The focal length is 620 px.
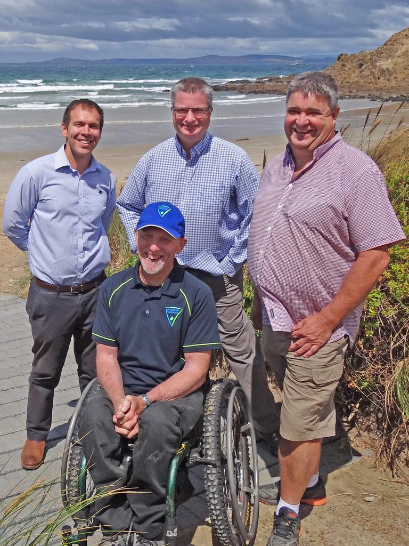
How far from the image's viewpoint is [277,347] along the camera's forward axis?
119 inches

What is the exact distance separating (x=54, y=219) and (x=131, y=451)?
4.74ft

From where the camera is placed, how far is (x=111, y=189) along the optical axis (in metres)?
3.77

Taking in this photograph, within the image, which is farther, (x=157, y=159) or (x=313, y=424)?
(x=157, y=159)

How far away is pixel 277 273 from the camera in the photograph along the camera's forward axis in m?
2.88

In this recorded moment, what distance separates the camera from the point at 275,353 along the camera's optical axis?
3.07 m

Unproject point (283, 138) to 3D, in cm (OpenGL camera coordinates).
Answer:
(239, 410, -1875)

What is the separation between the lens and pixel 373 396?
3.66 m

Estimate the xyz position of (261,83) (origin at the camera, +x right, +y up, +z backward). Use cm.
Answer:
(511, 1684, -5488)

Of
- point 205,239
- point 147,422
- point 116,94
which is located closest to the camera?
point 147,422

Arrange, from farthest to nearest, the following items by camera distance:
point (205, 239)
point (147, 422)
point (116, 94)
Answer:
point (116, 94) > point (205, 239) > point (147, 422)

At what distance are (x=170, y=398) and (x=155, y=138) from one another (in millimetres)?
17933

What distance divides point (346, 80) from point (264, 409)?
50.6 meters

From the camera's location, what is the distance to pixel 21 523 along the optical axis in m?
2.94

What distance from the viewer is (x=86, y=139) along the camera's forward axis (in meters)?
3.42

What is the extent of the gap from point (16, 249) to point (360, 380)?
5535mm

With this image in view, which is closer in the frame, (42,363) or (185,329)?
(185,329)

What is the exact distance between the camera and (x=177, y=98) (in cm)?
340

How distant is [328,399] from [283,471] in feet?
1.41

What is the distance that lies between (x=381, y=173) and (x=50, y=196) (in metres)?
1.80

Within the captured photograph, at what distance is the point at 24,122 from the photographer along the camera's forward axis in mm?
24188

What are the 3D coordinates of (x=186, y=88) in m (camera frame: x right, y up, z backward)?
(-0.10, 1.02, -3.39)

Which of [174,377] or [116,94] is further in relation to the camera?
[116,94]
